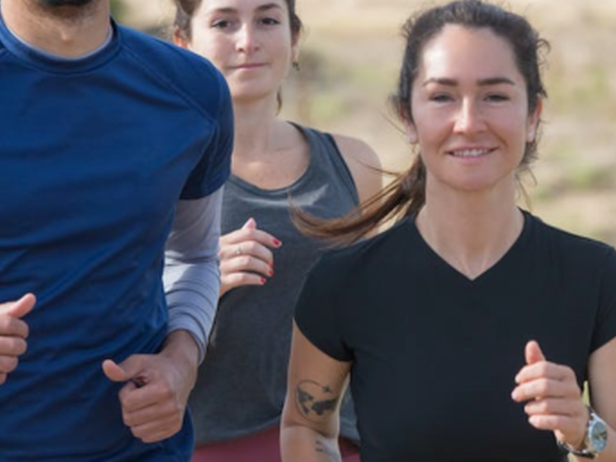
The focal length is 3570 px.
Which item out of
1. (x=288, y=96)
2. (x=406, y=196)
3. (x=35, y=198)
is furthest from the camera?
(x=288, y=96)

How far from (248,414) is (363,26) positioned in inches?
1823

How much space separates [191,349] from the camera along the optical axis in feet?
21.2

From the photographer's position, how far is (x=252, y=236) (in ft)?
25.4

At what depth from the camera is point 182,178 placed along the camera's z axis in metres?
6.38

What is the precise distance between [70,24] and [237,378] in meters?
1.96

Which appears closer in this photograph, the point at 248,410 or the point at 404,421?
the point at 404,421

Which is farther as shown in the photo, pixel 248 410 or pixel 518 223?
pixel 248 410

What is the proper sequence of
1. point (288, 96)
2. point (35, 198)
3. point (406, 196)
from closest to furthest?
point (35, 198), point (406, 196), point (288, 96)

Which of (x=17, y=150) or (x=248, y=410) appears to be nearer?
(x=17, y=150)

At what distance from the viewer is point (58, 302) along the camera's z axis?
19.8 feet

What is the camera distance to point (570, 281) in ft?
20.9

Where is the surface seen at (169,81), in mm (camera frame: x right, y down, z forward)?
(-247, -267, 6391)

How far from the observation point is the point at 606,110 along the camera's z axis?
41.6 meters

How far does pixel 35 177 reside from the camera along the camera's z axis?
596 cm

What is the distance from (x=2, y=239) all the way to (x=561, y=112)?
117 ft

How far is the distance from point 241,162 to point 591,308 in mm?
2165

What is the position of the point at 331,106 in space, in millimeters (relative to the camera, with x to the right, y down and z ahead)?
(260, -1378, 39692)

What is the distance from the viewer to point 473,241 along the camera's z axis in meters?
6.52

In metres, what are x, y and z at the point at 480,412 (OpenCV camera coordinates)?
(0.30, 0.31, 6.17)

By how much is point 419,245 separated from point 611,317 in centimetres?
43

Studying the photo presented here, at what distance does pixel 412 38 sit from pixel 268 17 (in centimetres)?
164

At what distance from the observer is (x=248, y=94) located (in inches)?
330
